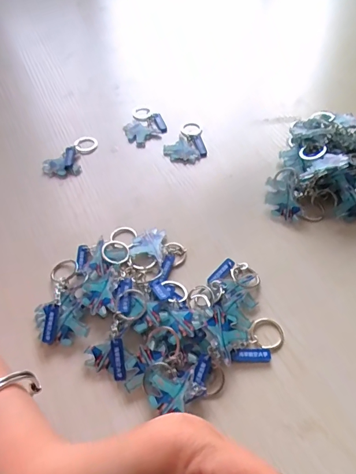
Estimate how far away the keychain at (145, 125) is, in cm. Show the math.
Edge pixels: (126, 136), (161, 115)
Real size: about 4.9 cm
Size in the image = sqrt((161 - 126)^2 + (136 - 115)^2) = 41 px
Focal length: about 380 px
Distance from the camera = focal length * real size / size in the image = 380 * 4.9 / 41 = 45.4 cm
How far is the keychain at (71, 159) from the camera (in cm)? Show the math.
Edge pixels: (43, 174), (96, 140)
Real size: about 7.1 cm
Size in the image = sqrt((96 - 43)^2 + (174 - 140)^2) = 63 px
Distance from the camera = focal length * real size / size in the image = 380 * 7.1 / 63 = 42.8 cm
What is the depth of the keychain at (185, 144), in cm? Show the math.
Edge pixels: (163, 149), (206, 150)
Real size: about 5.0 cm
Size in the image = sqrt((206 - 163)^2 + (150 - 149)^2) = 43 px
Distance from the camera = focal length * real size / size in the image = 380 * 5.0 / 43 = 44.2 cm
